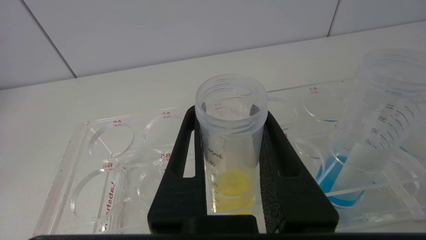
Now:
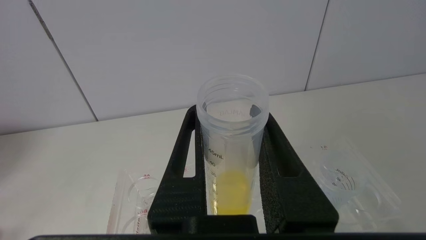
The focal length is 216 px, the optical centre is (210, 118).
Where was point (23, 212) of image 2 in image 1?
out of view
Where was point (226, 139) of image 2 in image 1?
moved
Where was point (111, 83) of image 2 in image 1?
[85, 28]
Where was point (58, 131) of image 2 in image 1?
[31, 91]
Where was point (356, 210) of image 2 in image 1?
[404, 179]
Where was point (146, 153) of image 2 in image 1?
[132, 112]
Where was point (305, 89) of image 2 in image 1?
[328, 35]
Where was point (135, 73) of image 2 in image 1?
[114, 13]
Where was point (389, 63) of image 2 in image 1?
out of view
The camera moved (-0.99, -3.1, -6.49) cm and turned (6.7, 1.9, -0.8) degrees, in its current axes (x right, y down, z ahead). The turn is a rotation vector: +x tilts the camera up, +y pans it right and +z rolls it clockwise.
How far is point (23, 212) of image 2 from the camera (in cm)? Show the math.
Same point in image 1: out of view, so can't triangulate
Depth by eye ≈ 27.1 cm
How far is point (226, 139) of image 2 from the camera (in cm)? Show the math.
Same point in image 1: it moved, so can't triangulate
Depth by eye ≈ 9.7 cm
